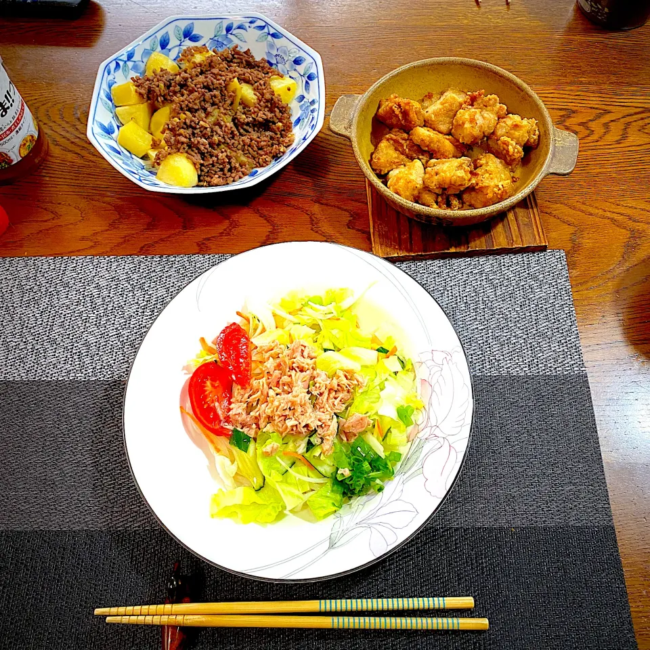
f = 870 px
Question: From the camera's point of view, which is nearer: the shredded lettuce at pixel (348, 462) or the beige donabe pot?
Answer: the shredded lettuce

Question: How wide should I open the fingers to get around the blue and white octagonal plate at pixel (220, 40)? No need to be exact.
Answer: 19 centimetres

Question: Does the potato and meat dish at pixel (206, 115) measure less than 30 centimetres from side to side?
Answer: yep

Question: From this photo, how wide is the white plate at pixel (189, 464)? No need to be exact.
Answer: 21 centimetres

